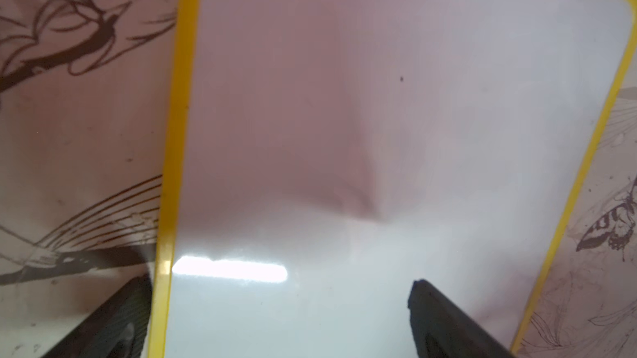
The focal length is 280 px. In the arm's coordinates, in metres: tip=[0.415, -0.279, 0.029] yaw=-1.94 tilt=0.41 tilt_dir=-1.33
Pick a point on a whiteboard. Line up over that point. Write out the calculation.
Whiteboard: pixel (405, 62)
Spot straight below the gripper: (270, 267)
Error right in the picture ≈ 0.054 m
Error up in the picture ≈ 0.073 m
Picture right, in the arm's axes = (cos(yaw), sin(yaw)) = (cos(-1.94), sin(-1.94)) = (-0.361, -0.933)
Picture up, in the arm's axes = (-sin(yaw), cos(yaw)) = (0.933, -0.361)
Move = error right × picture right + error up × picture up = 0.054 × (-0.361, -0.933) + 0.073 × (0.933, -0.361) = (0.049, -0.077) m
Goal = tip + move = (0.415, -0.279) + (0.049, -0.077) = (0.464, -0.356) m
Length of the move = √(0.049² + (-0.077)²) = 0.091 m
Lined up already (within 0.02 m)? 0.091 ≥ 0.02, so no
